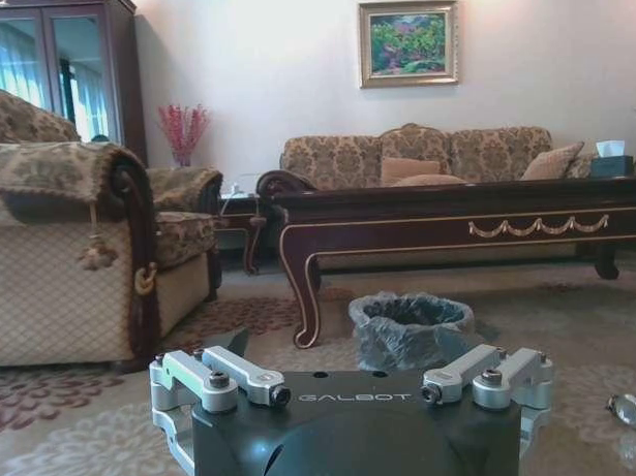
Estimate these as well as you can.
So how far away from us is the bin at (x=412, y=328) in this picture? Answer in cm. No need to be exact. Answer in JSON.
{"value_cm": 70}
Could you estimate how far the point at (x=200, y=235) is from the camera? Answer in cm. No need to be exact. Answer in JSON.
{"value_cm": 163}
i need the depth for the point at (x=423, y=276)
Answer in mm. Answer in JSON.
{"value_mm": 2399}
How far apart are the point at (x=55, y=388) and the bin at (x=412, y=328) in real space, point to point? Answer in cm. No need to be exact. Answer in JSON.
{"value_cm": 103}
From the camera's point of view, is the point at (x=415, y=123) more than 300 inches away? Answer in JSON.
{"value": false}
